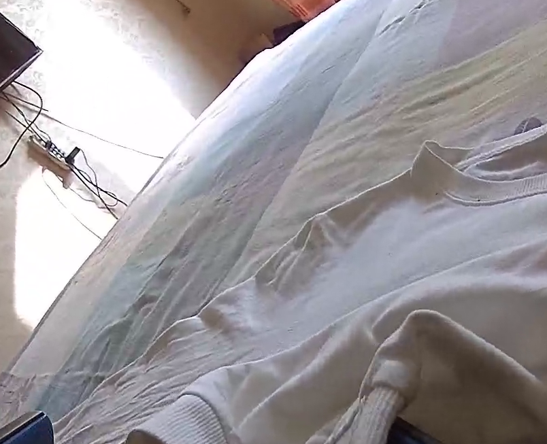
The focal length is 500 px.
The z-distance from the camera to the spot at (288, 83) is 0.967 m.
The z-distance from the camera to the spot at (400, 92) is 0.493 m.
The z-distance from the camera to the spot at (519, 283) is 0.151 m.
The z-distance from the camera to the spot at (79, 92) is 2.044 m.
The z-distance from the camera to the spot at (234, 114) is 1.140 m.
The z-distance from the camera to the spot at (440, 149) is 0.343 m.
